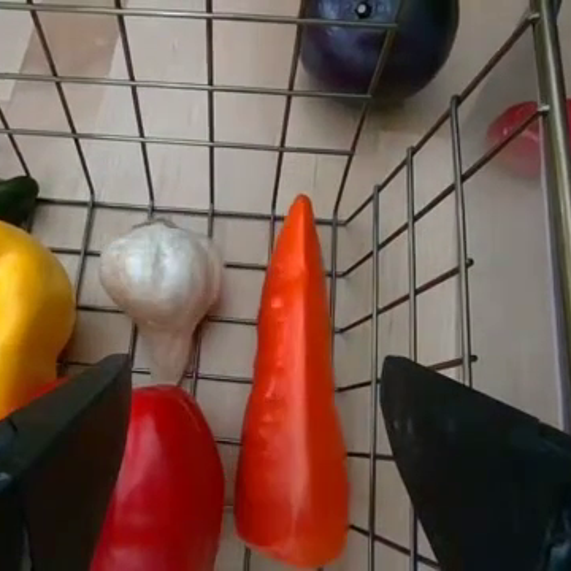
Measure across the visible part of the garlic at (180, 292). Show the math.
Real size ≈ 4.0 cm
Endpoints: (131, 318), (221, 271)
Apparent size = sqrt((221 - 131)^2 + (318 - 271)^2) = 102 px
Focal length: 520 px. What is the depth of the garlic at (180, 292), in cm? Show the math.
Distance from the camera = focal length * real size / apparent size = 520 * 4.0 / 102 = 20.4 cm
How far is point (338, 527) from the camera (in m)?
0.17
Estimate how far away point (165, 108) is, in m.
0.27
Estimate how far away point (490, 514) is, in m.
0.07
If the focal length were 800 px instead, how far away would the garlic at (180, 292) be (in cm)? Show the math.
Distance from the camera = focal length * real size / apparent size = 800 * 4.0 / 102 = 31.4 cm
